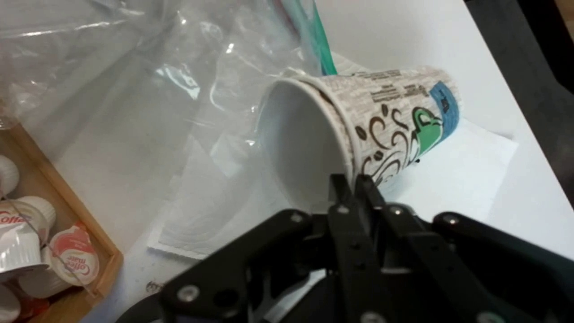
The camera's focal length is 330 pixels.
Say whether the point at 131,28 sits closer to the lens than the point at 345,186 does. Yes or no?
Answer:
No.
What distance is the point at 11,168 from the camera at (cm)? Number only.
Answer:
19.7
the camera and the point at 470,102 more than 10 cm apart? Yes or no?
Answer:
Yes.
Which is nearest the camera out of the point at 513,168 and the point at 267,212?
Answer:
point at 267,212
Looking at this photo, what's the depth of the point at 264,14 (cm)? Number only.
Answer:
22.7
Measure the straight-line distance from the point at 264,14 to the point at 131,28. Report lengths in cm. Number only.
Answer:
8.7
